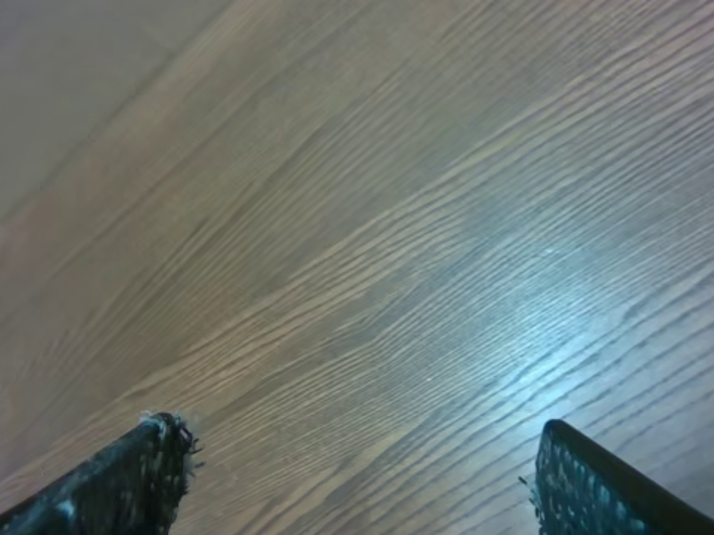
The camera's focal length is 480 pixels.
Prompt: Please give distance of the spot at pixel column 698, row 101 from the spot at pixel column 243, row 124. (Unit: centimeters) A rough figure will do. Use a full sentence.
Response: The Euclidean distance from the spot at pixel column 698, row 101 to the spot at pixel column 243, row 124 measures 41 centimeters.

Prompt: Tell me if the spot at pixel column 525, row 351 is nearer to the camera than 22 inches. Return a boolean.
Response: True

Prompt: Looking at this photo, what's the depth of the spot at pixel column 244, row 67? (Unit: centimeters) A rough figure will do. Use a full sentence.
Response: The z-distance from the camera to the spot at pixel column 244, row 67 is 55 centimeters.

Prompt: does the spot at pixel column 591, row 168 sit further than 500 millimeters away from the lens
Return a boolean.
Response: False

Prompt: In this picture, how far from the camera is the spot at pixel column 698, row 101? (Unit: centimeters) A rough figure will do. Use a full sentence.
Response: The depth of the spot at pixel column 698, row 101 is 31 centimeters.

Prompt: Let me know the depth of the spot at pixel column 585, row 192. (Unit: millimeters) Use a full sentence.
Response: From the lens, the spot at pixel column 585, row 192 is about 334 millimeters away.

